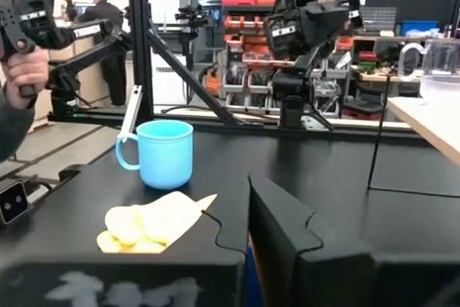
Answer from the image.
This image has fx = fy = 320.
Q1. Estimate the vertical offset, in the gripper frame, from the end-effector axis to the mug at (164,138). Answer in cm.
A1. 12.1 down

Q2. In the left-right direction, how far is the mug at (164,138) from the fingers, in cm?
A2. 8.6 to the left

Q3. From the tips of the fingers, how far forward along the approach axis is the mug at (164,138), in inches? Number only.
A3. 13.4

